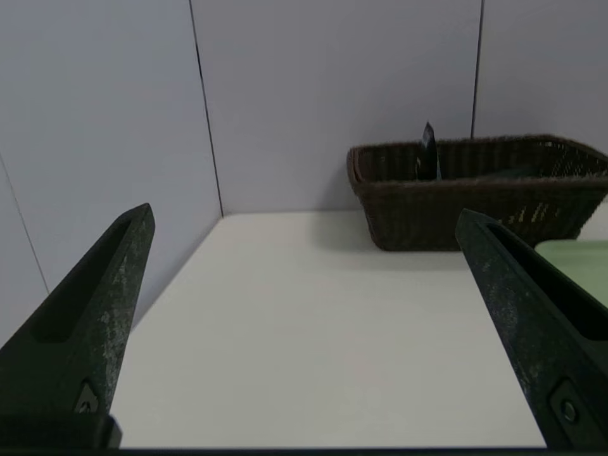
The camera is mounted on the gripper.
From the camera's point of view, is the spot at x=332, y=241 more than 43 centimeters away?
yes
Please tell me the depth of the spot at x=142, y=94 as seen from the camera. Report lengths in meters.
0.453 meters
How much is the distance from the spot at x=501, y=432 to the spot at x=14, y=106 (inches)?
15.9 inches
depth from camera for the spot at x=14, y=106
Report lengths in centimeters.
27.8 centimeters
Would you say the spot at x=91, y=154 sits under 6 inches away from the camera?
no
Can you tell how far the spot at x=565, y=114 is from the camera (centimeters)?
59.6 centimeters
